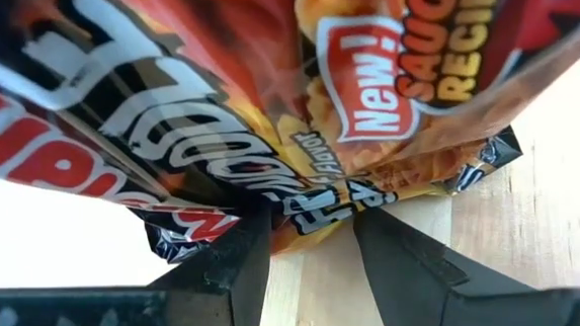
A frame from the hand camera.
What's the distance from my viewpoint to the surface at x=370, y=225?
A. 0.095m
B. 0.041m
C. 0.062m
A
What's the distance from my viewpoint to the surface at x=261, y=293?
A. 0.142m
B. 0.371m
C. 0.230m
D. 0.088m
D
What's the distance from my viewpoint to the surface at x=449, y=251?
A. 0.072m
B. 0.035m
A
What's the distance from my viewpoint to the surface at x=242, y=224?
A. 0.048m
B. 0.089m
B
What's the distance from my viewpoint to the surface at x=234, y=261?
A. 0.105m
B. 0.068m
B
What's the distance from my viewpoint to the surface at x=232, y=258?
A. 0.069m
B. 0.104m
A
